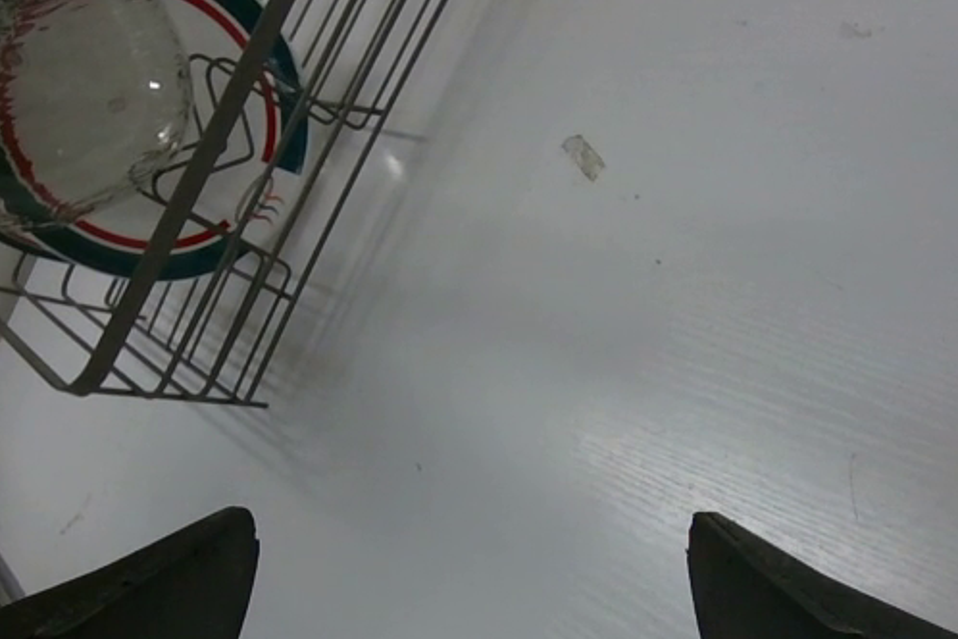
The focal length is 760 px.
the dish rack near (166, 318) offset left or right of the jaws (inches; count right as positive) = -8.7
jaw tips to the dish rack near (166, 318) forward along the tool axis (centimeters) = 30.3
